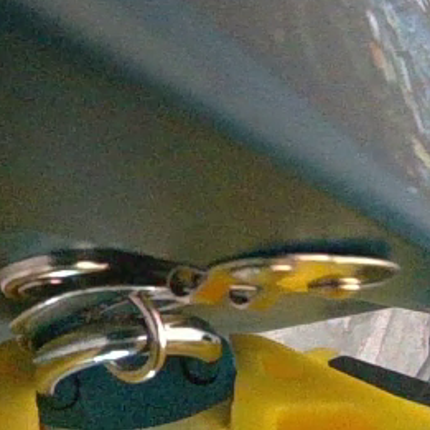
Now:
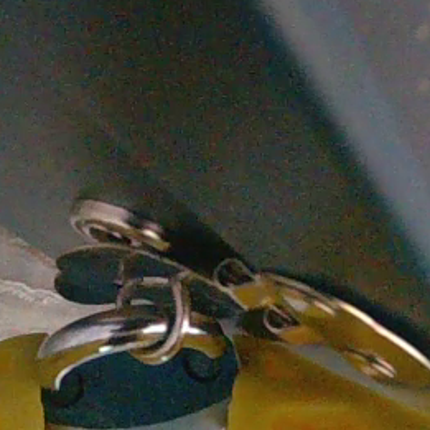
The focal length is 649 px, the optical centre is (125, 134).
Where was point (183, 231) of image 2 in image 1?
moved
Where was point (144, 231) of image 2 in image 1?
moved
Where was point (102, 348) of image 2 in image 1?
moved
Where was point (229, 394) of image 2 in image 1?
on the gripper
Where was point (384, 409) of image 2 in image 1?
on the gripper
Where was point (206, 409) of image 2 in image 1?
on the gripper
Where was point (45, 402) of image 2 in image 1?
on the gripper
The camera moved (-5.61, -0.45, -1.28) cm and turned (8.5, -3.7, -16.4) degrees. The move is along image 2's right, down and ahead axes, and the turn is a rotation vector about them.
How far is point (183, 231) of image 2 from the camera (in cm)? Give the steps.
In image 1: it moved, so can't triangulate
Depth by eye: about 7.2 cm
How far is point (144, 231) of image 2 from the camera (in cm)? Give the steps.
In image 1: it moved, so can't triangulate
Depth by eye: about 7.4 cm
